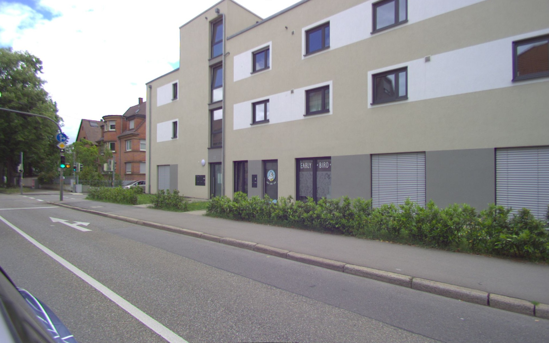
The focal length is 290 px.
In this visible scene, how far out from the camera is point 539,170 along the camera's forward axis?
8353 mm

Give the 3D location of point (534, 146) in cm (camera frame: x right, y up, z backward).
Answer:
(781, 69, -842)

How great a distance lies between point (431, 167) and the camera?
33.0 ft

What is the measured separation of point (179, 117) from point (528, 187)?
19746mm

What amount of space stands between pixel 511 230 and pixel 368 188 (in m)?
6.38

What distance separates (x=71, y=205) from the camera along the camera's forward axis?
1673 cm

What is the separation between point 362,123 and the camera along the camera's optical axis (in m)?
11.8

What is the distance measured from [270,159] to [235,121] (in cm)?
359

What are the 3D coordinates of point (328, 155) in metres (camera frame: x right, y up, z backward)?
(2.64, 0.65, -12.81)

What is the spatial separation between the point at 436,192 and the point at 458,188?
26.1 inches

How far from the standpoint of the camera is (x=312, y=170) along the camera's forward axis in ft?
44.4

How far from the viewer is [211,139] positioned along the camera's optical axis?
1902 centimetres

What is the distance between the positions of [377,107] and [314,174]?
4.03 m

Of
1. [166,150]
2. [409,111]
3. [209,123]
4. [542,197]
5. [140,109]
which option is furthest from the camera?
[140,109]

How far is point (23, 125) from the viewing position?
35306 mm

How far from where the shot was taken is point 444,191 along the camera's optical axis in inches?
386

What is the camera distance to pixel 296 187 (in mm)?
14129

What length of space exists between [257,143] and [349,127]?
17.9 feet

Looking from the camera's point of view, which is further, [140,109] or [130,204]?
[140,109]

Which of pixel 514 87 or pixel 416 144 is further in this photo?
pixel 416 144

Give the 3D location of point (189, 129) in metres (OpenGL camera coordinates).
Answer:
(-5.75, 2.84, -20.25)

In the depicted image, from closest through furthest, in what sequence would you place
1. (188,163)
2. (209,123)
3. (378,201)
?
(378,201)
(209,123)
(188,163)

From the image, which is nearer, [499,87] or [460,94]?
[499,87]
